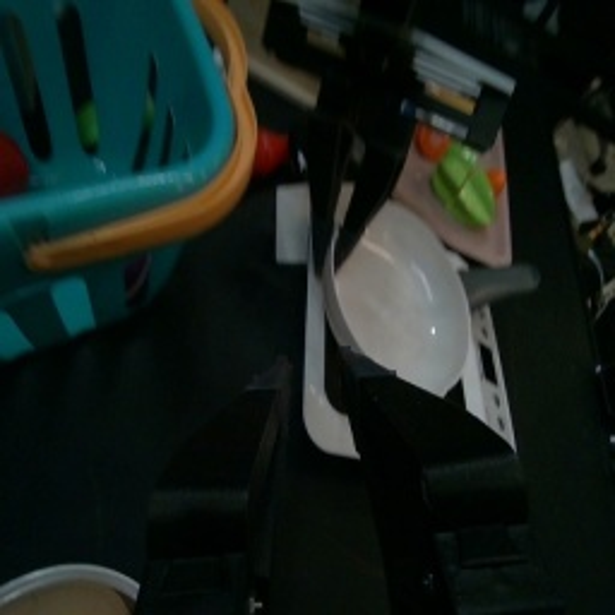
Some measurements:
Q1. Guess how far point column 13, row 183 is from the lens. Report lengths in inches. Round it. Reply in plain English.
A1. Depth: 10 inches.

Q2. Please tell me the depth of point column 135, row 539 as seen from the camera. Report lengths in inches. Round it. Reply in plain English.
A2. About 9 inches.

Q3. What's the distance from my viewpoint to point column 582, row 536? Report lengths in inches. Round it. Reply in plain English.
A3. Around 12 inches.

